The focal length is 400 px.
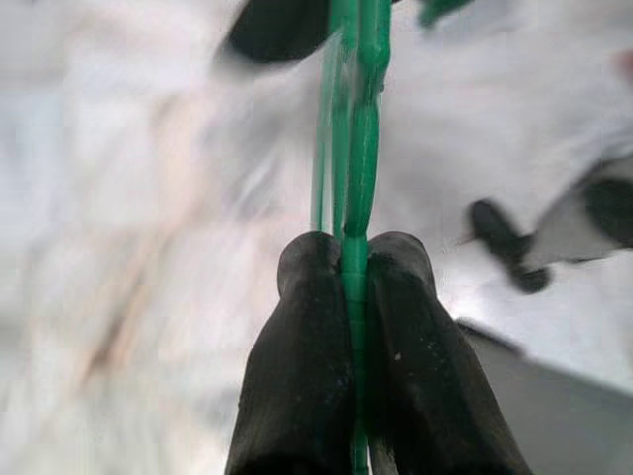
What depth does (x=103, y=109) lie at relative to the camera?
78.5 cm

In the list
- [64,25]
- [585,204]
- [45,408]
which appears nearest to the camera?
[585,204]

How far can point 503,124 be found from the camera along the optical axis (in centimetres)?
80.3

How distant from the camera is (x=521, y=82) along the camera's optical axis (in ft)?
2.701

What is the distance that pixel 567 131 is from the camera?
0.821 meters

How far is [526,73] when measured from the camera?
82.7cm

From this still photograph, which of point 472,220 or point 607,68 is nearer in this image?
point 472,220

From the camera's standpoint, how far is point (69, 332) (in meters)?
0.681

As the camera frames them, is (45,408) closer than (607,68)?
Yes

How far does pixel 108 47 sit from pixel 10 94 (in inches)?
8.74

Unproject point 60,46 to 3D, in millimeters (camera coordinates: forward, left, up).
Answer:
(809, 531, 399)

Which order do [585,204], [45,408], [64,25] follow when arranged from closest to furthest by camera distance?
1. [585,204]
2. [45,408]
3. [64,25]

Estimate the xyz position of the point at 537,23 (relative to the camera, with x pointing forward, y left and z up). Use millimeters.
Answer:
(843, -466, 463)

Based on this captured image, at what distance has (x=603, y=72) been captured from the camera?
84.6 cm

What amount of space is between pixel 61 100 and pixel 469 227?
0.841 metres

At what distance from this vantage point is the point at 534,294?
0.718 m

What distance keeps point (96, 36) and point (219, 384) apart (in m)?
0.734

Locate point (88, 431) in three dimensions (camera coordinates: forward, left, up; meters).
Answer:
(0.666, 0.389, -0.323)

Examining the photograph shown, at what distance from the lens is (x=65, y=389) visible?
67.1 centimetres

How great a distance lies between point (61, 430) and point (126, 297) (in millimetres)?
243

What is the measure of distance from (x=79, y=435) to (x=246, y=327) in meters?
0.331

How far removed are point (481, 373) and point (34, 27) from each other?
3.517 feet

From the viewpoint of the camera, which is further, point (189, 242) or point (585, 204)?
point (189, 242)
